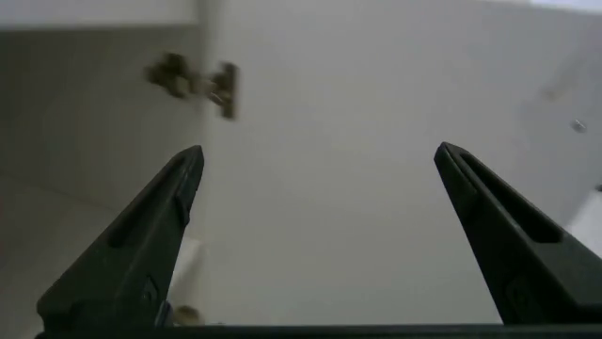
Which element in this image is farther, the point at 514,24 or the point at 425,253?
the point at 425,253

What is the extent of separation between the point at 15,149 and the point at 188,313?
1.111 ft

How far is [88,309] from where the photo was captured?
6.4cm

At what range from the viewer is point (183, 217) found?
106 millimetres

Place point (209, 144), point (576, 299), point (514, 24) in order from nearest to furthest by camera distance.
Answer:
1. point (576, 299)
2. point (514, 24)
3. point (209, 144)

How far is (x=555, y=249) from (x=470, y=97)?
0.263 m

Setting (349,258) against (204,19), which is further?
(349,258)

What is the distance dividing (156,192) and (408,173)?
0.296 m

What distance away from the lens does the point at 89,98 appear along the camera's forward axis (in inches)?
13.99

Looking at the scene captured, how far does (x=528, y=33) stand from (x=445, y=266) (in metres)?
0.275

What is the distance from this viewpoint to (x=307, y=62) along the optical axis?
30.9 cm

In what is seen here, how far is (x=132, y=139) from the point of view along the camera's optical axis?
36.9 cm

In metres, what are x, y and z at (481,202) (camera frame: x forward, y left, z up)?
(0.098, -0.059, -0.010)

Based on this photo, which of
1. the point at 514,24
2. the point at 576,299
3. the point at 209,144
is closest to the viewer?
the point at 576,299

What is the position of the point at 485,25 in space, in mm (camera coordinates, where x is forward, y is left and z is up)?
(272, -167, 131)

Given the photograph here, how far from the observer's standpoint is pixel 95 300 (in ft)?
0.212

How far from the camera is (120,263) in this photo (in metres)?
0.074

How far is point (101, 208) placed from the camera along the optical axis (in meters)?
0.431

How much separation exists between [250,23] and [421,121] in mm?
198

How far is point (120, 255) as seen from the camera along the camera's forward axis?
0.248 ft

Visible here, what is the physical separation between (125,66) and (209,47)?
3.89 inches

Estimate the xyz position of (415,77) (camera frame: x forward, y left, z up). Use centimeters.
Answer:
(30.1, -11.4, 9.4)

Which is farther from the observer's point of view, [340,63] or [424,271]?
[424,271]
